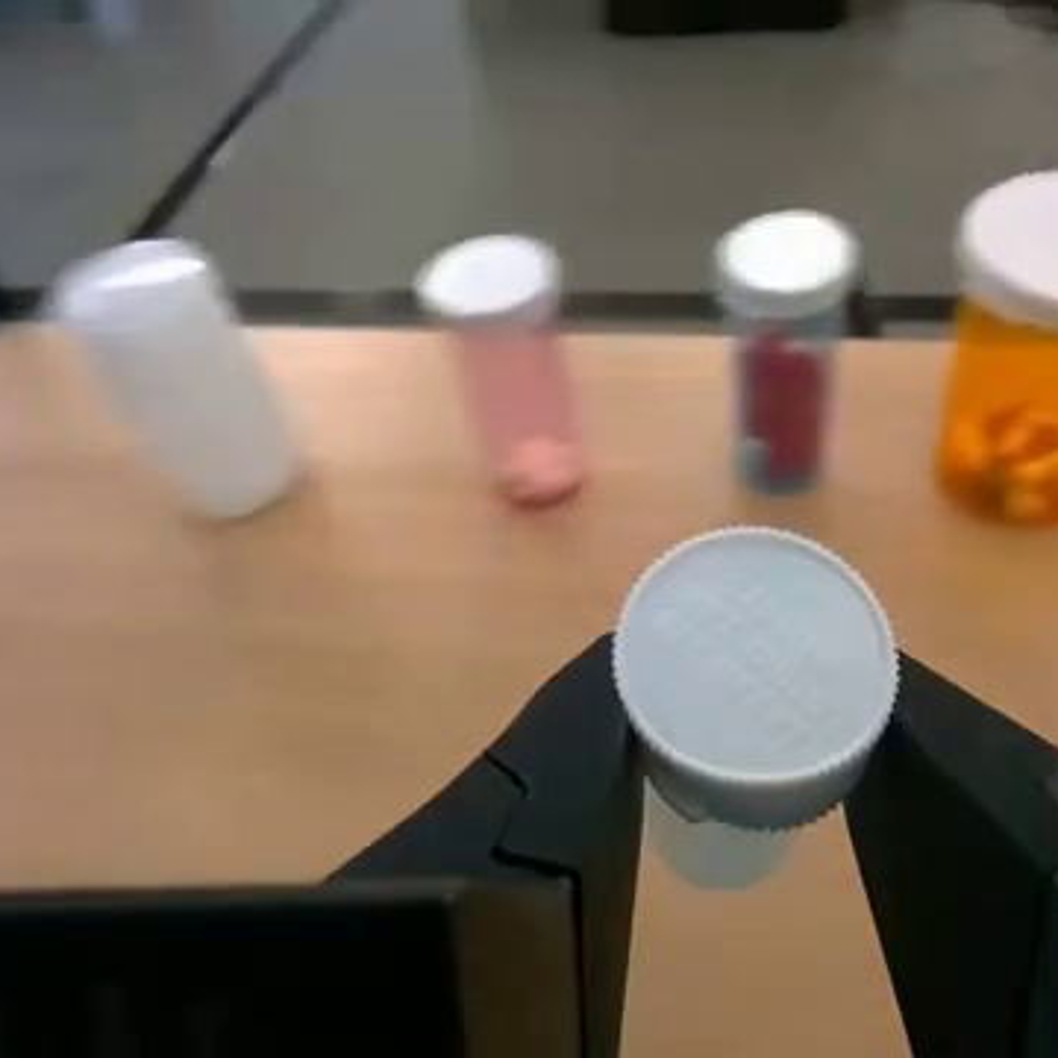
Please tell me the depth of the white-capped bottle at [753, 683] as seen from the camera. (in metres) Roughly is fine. That's 0.09 m.
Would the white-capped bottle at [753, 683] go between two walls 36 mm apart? Yes
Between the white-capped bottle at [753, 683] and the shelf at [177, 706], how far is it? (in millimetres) Roughly 166 mm.
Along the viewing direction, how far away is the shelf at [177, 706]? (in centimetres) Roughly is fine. 21 cm.
